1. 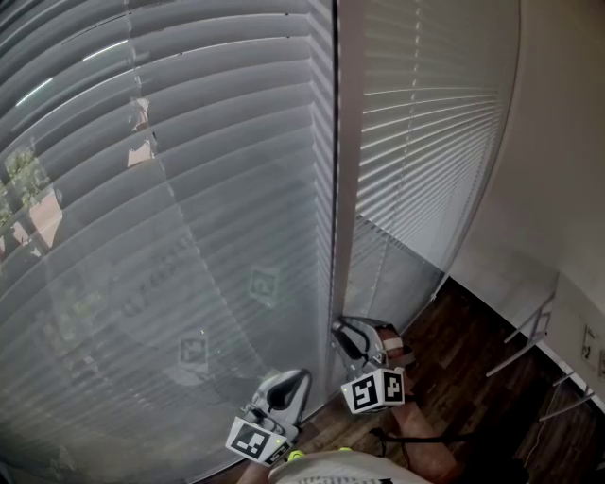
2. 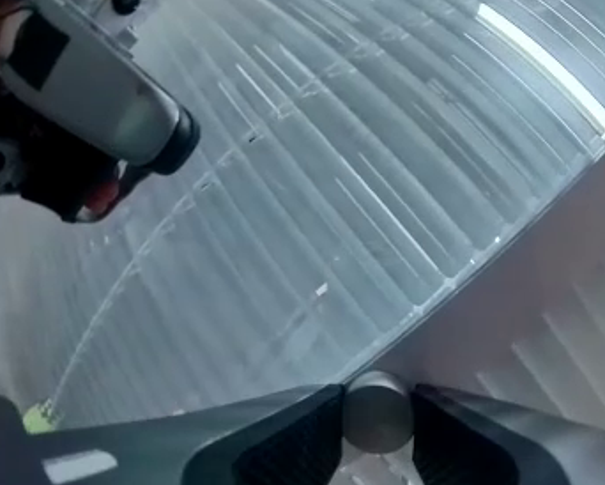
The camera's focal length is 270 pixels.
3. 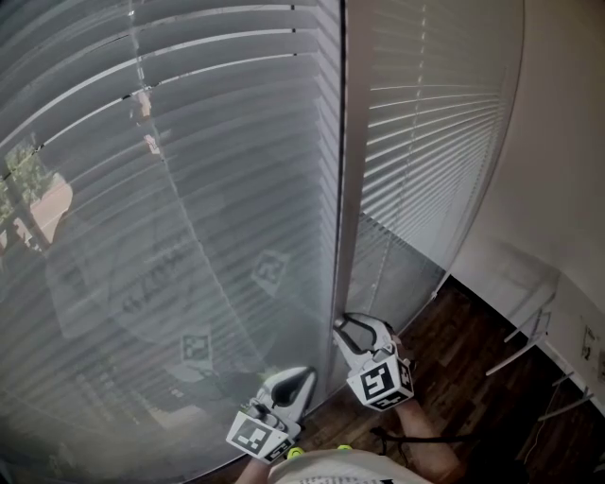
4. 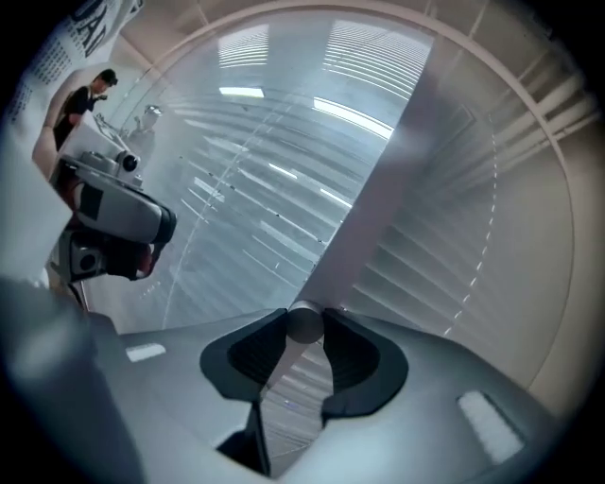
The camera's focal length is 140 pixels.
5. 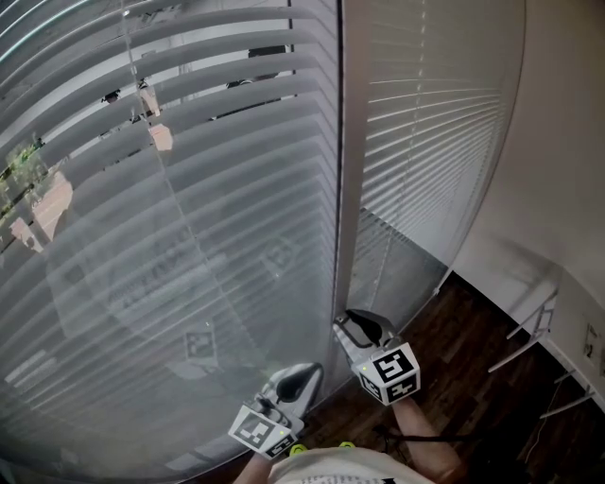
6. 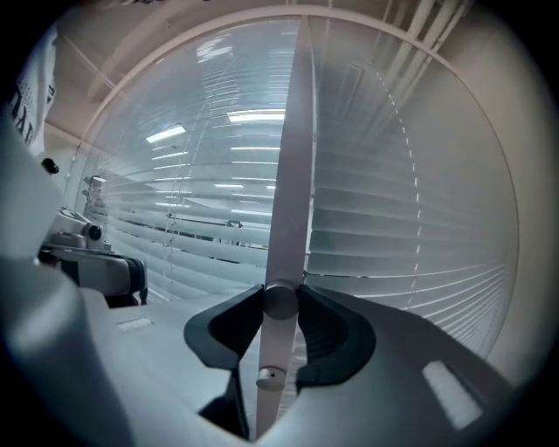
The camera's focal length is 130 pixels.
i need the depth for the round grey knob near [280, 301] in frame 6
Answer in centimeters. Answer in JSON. {"answer_cm": 9.7}
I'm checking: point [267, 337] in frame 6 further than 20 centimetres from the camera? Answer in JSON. {"answer": false}
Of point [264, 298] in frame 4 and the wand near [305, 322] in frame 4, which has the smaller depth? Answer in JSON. {"answer": "wand near [305, 322] in frame 4"}
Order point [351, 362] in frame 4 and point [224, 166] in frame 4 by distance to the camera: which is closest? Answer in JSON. {"answer": "point [351, 362] in frame 4"}
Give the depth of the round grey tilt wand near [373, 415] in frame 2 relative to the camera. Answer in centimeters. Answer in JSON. {"answer_cm": 9.8}
